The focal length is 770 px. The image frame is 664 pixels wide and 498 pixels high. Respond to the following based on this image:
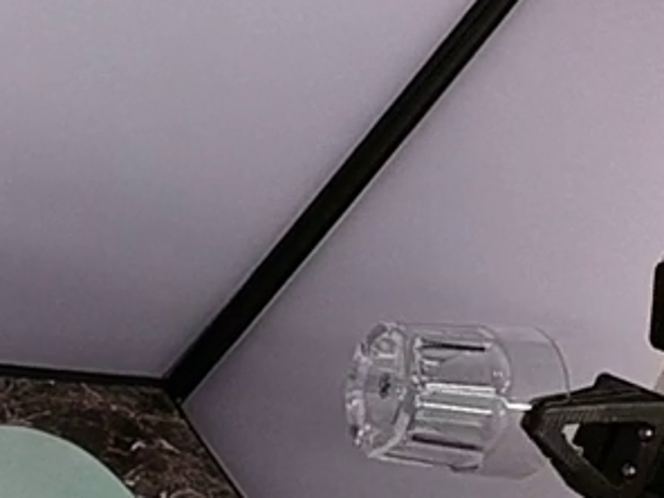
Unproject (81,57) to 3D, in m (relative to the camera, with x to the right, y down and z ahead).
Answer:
(-0.204, -0.157, 0.595)

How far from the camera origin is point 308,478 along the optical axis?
91.9 centimetres

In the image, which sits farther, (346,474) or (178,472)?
(346,474)

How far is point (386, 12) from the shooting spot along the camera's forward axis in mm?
807

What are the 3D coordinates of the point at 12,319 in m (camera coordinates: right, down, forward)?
(-0.326, 0.074, 0.740)

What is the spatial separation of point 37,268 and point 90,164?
12.4 centimetres

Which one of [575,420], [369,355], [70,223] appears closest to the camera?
[575,420]

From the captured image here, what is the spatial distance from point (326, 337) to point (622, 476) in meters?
0.599

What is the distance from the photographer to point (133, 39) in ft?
2.020

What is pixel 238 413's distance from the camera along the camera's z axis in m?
0.985

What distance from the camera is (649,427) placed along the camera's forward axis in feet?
1.210

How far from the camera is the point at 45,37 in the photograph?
1.832 feet

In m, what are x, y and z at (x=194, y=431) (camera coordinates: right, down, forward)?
(-0.167, 0.225, 0.917)

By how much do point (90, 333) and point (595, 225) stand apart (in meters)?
0.573

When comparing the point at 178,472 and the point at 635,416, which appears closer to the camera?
the point at 635,416

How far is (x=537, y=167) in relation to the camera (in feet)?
2.790

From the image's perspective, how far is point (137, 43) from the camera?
0.624m

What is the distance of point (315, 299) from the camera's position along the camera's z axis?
3.161 ft

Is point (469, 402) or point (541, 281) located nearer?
point (469, 402)

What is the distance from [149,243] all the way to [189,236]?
55 millimetres

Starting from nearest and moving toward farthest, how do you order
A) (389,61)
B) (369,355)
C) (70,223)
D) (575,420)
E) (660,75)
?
(575,420) → (369,355) → (70,223) → (660,75) → (389,61)

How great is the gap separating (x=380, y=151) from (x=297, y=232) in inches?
5.69

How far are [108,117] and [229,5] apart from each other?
148mm
